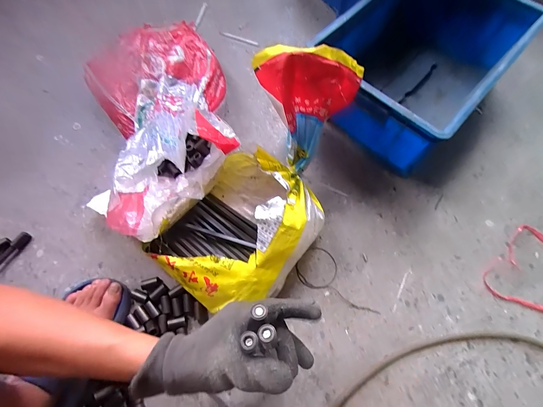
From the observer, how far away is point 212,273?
0.421 meters

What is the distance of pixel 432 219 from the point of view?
529 millimetres

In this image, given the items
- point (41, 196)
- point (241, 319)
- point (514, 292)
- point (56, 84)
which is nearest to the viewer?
point (241, 319)

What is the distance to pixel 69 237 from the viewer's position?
537mm

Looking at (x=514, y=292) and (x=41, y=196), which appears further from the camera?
(x=41, y=196)

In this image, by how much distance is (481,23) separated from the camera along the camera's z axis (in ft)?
1.982

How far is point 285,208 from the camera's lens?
410mm

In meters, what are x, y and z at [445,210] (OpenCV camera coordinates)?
(0.346, 0.014, 0.536)

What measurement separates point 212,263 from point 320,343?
22.8 cm

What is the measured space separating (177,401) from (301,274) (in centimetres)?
28.4

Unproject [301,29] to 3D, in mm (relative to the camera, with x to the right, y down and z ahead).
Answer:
(84, -486, 757)

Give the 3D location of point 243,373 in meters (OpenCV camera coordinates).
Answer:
(-0.026, 0.155, 0.247)

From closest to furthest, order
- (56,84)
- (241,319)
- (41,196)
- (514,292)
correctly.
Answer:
(241,319)
(514,292)
(41,196)
(56,84)

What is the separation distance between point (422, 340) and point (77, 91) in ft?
2.895

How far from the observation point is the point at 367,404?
420 mm

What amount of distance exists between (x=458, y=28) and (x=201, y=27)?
0.646 m

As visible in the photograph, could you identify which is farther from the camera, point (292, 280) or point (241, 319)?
point (292, 280)

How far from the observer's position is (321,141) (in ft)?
1.972

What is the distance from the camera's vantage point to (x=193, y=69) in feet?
1.846

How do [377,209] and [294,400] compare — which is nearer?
[294,400]

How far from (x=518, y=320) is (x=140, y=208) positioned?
67.6cm

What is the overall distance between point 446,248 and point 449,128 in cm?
22.3

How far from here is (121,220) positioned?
43.1cm
